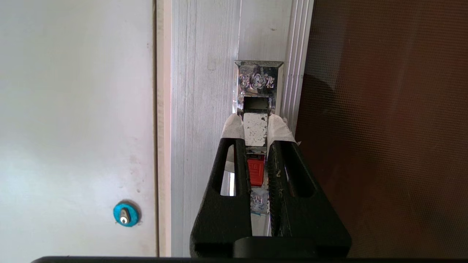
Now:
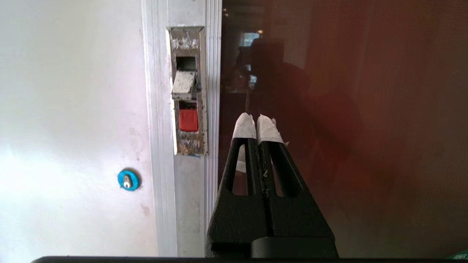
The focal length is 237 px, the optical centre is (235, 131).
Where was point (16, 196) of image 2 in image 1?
out of view
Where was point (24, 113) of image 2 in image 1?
[4, 135]
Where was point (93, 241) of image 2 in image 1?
out of view
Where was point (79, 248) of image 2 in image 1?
out of view
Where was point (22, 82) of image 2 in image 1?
out of view
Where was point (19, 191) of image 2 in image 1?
out of view
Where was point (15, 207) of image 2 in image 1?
out of view
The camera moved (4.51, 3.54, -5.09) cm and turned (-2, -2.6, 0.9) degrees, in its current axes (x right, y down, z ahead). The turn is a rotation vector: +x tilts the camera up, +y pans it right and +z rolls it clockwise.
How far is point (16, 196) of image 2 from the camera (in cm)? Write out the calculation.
Match in image 1: out of view, so can't triangulate
Estimated depth ≈ 54.0 cm
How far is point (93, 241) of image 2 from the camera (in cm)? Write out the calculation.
Match in image 1: out of view, so can't triangulate
Estimated depth ≈ 53.5 cm
